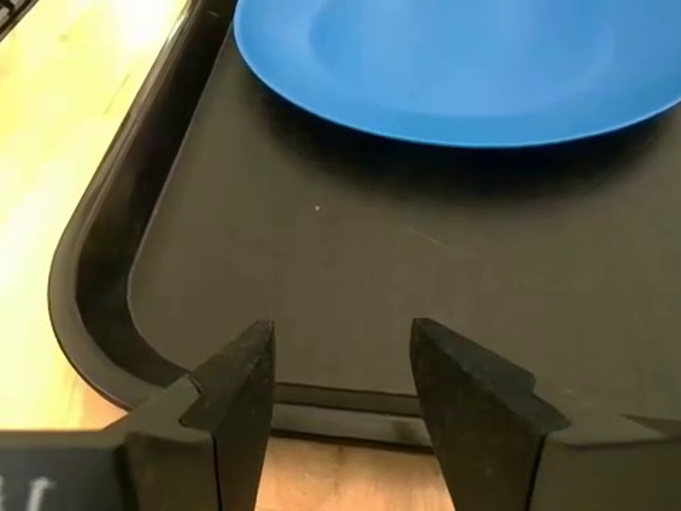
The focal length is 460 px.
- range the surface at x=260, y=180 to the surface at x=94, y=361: 4.1in.
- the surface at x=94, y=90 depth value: 9.7in.
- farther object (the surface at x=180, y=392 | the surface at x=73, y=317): The surface at x=73, y=317.
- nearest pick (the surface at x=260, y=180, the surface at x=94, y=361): The surface at x=94, y=361.
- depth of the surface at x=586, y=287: 6.6in.
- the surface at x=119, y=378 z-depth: 4.9in.
